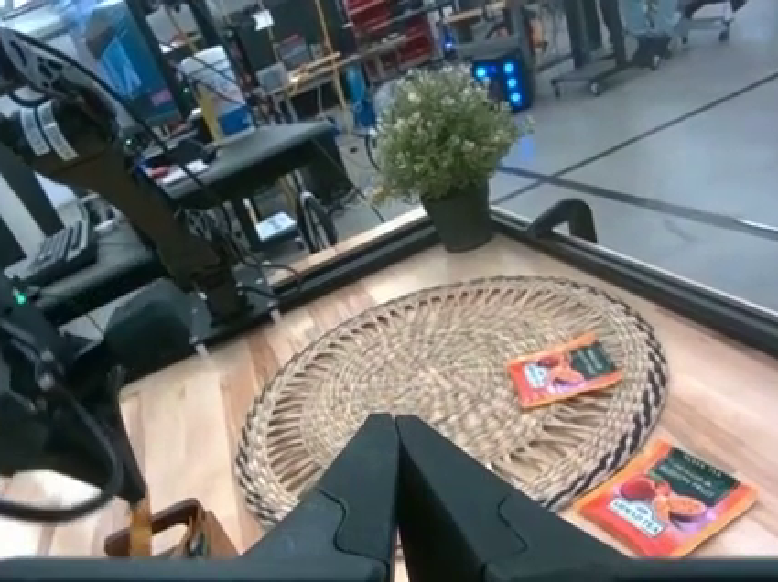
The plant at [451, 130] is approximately 164 millimeters in width.
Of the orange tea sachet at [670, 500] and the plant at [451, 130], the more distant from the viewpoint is the plant.
